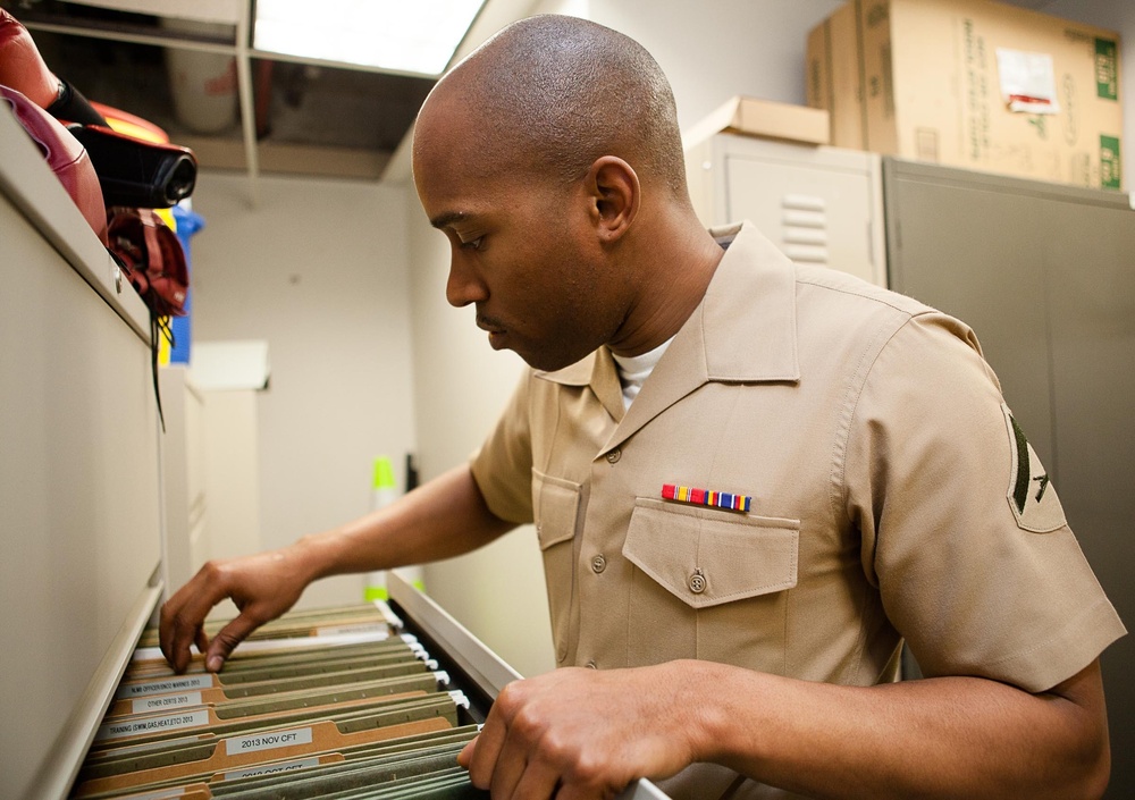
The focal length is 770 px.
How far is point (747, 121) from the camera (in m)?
1.589
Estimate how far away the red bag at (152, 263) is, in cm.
103.3
